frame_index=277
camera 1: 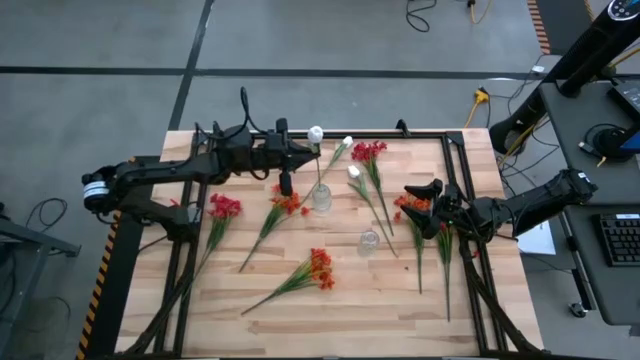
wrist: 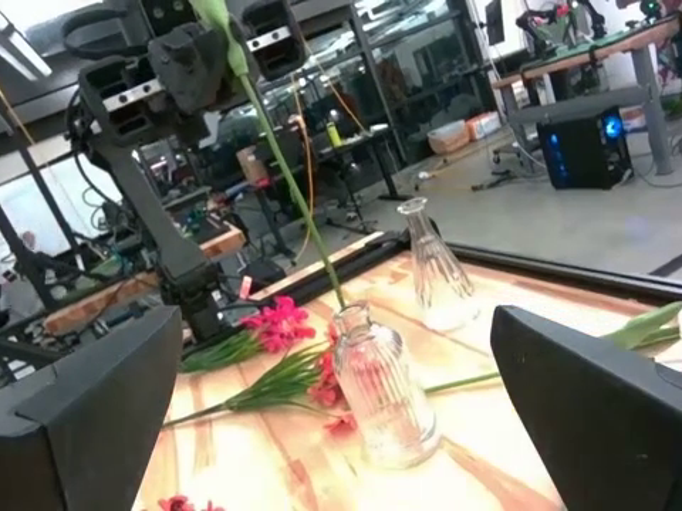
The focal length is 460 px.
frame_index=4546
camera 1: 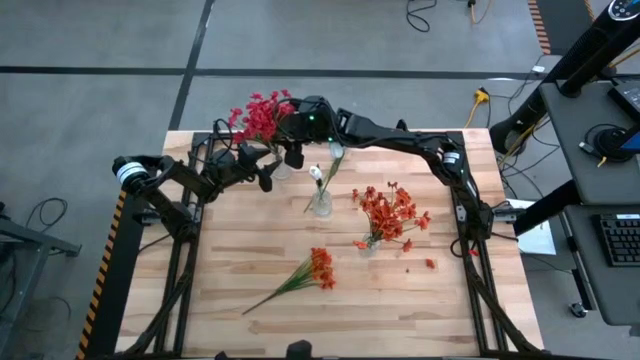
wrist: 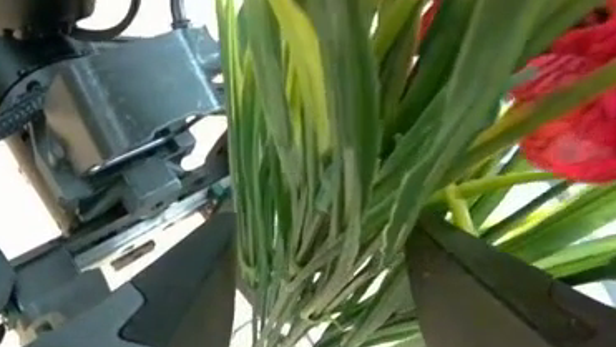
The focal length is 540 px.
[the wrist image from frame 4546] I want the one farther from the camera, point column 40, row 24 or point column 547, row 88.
Point column 40, row 24 is the more distant one.
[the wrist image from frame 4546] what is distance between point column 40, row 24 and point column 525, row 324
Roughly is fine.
Estimated: 0.2 metres.
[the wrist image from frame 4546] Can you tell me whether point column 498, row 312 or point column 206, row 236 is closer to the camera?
It's point column 498, row 312.
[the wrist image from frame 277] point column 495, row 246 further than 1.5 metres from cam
yes
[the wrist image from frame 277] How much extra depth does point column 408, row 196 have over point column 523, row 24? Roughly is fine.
It's 1.3 metres farther away.
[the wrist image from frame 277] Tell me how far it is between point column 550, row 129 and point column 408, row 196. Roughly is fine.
About 1.7 metres, straight-line.
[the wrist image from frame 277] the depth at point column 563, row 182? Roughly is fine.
Depth: 3.4 metres.
